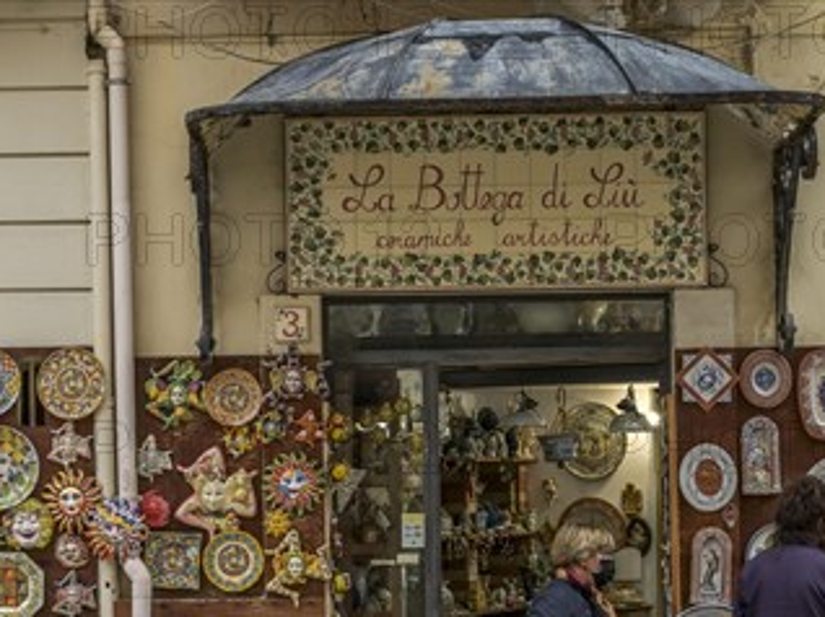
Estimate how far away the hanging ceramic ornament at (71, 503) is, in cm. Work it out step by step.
Edges: (70, 467), (70, 532)
True span ~ 31.1 cm
Span in pixels = 532 - 467 = 65 px
Focal length ~ 2090 px
Depth = focal length * true span / span in pixels = 2090 * 31.1 / 65 = 1000.0 cm
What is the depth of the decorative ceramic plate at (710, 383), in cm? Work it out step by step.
Edges: (706, 350), (707, 410)
True span ~ 28.6 cm
Span in pixels = sqrt((707 - 706)**2 + (410 - 350)**2) = 60 px
Depth = focal length * true span / span in pixels = 2090 * 28.6 / 60 = 996.2 cm
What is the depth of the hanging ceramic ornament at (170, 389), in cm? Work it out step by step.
Edges: (173, 359), (173, 428)
True span ~ 33.3 cm
Span in pixels = 428 - 359 = 69 px
Depth = focal length * true span / span in pixels = 2090 * 33.3 / 69 = 1008.7 cm
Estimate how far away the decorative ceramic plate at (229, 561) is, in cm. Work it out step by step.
Edges: (233, 529), (233, 593)
True span ~ 30.7 cm
Span in pixels = 593 - 529 = 64 px
Depth = focal length * true span / span in pixels = 2090 * 30.7 / 64 = 1002.5 cm
